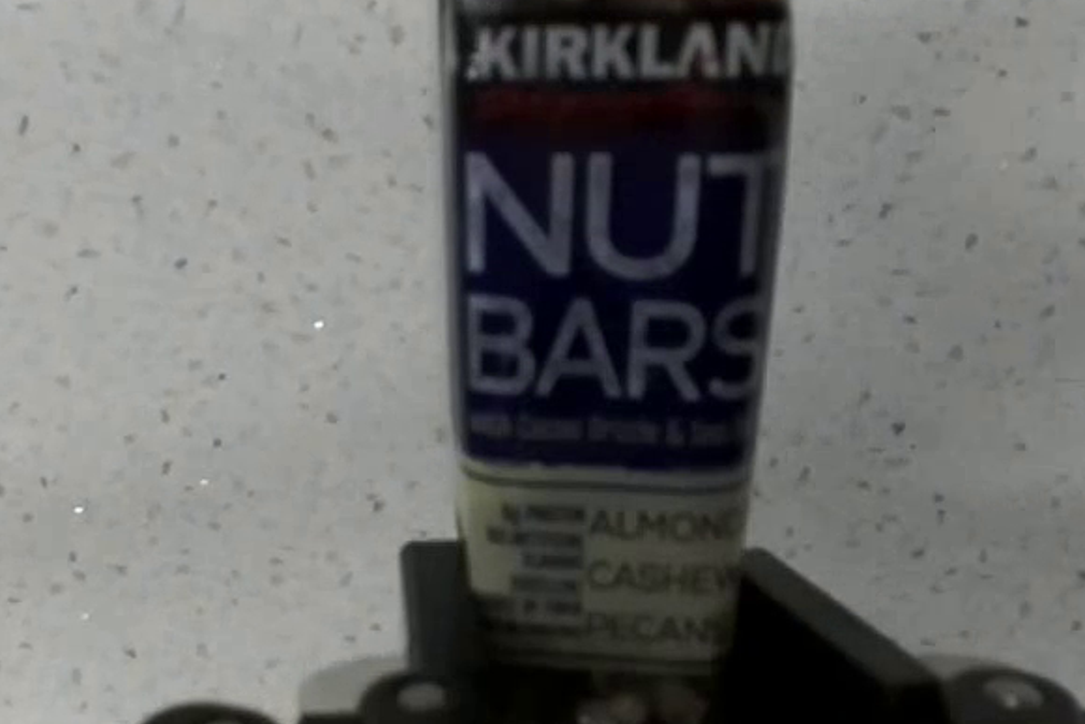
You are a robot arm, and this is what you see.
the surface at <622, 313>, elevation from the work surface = 13.2 cm
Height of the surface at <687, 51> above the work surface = 13.4 cm
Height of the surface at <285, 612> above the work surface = 0.0 cm
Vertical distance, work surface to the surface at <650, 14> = 13.4 cm
